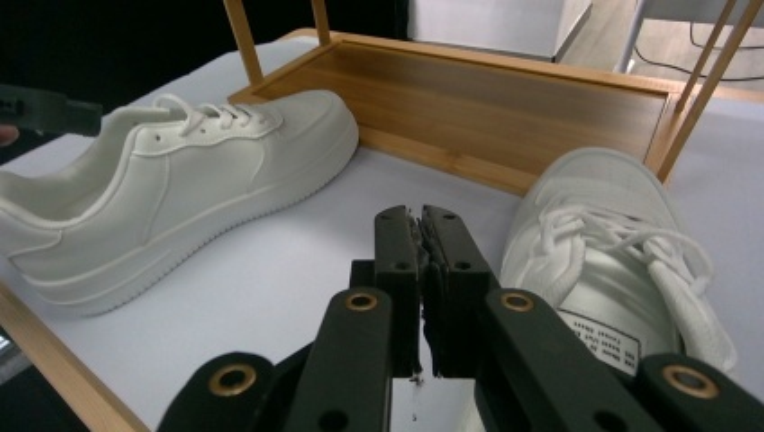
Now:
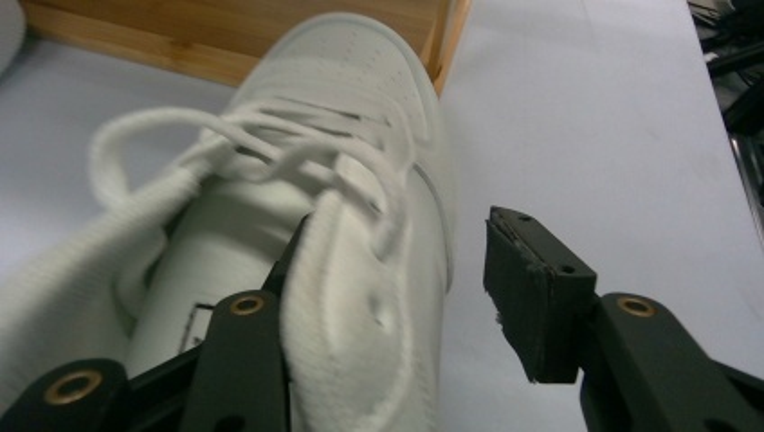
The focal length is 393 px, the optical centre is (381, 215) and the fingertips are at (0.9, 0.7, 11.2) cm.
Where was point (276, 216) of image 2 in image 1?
[601, 269]
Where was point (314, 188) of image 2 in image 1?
[625, 258]
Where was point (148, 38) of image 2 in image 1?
[431, 149]
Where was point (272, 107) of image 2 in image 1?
[590, 210]
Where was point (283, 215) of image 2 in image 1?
[605, 269]
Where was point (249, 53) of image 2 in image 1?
[501, 163]
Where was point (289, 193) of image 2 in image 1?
[605, 258]
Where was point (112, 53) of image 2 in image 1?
[406, 157]
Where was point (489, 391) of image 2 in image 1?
out of view
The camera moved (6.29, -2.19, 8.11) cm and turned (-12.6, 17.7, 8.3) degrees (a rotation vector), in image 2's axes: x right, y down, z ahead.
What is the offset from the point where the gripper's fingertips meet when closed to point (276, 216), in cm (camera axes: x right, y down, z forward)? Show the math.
In image 1: (601, 269)
Lens distortion: small
With the camera's turn undone = (601, 269) rotated by (12.6, -17.7, -8.3) degrees = (460, 160)
Parallax in x = 460 - 276 = 184 px
Pixels from centre = 460 - 381 = 79 px
Depth = (focal length * move right - pixels from centre * move ahead) / parallax = (393 * 6.29 - 79 * 8.11) / 184 = (2471.97 - 640.69) / 184 = 1831.28 / 184 = 10.0 cm
Right of the camera = (x - centre x) * depth / focal length = (276 - 381) * 10.0 / 393 = -2.7 cm
Down from the camera = (y - centre y) * depth / focal length = (216 - 215) * 10.0 / 393 = 0.0 cm
Offset = (right, down, depth) - fingertips = (-2.7, 0.0, 10.0) - (0.9, 0.7, 11.2) = (-3.6, -0.7, -1.2) cm
Between the fingers? maybe
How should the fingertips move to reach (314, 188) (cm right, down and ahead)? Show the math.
In image 1: (625, 258)
Lens distortion: small
With the camera's turn undone = (625, 258) rotated by (12.6, -17.7, -8.3) degrees = (478, 147)
Parallax in x = 478 - 314 = 164 px
Pixels from centre = 478 - 381 = 97 px
Depth = (focal length * move right - pixels from centre * move ahead) / parallax = (393 * 6.29 - 97 * 8.11) / 164 = (2471.97 - 786.67) / 164 = 1685.3 / 164 = 10.3 cm
Right of the camera = (x - centre x) * depth / focal length = (314 - 381) * 10.3 / 393 = -1.8 cm
Down from the camera = (y - centre y) * depth / focal length = (188 - 215) * 10.3 / 393 = -0.7 cm
Offset = (right, down, depth) - fingertips = (-1.8, -0.7, 10.3) - (0.9, 0.7, 11.2) = (-2.7, -1.4, -0.9) cm
Between the fingers? maybe
